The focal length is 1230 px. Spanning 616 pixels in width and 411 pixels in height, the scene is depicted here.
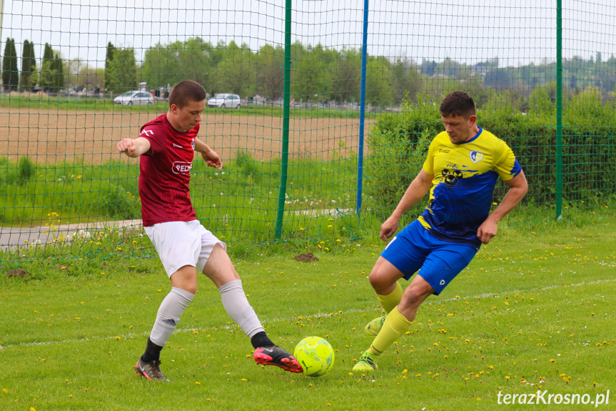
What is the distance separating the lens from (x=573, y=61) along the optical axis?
72.1ft

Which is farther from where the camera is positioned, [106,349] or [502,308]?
[502,308]

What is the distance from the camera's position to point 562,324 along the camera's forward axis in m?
10.6

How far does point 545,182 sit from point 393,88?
3.99 meters

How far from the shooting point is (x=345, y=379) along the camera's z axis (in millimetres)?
8391

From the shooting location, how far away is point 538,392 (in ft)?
25.0

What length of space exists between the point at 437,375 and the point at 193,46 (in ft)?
37.2

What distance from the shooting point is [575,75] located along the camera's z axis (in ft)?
72.7

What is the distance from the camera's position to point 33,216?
796 inches

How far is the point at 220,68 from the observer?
20516mm

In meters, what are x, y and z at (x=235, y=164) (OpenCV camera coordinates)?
(-1.55, -0.88, 26.22)

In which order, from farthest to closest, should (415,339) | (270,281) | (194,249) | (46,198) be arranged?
(46,198), (270,281), (415,339), (194,249)

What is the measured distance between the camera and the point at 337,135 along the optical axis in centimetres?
2027

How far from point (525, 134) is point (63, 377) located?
47.4 ft

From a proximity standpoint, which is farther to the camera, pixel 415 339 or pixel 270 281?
pixel 270 281

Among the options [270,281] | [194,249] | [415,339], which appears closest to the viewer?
[194,249]

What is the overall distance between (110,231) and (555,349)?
28.7 ft

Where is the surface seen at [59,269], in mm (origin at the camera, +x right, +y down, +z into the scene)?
(-2981, 762, 14742)

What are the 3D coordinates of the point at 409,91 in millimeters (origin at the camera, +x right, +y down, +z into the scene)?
(1663, -1862, 20156)

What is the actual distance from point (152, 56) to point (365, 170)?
3.97m

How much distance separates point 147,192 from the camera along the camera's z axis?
853 centimetres

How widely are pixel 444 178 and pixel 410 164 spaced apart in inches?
413

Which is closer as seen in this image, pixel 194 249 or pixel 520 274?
pixel 194 249
